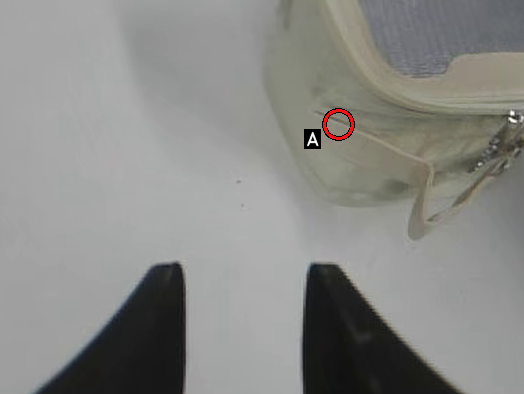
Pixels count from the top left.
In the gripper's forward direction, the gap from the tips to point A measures 28.0 cm.
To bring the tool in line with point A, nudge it right.
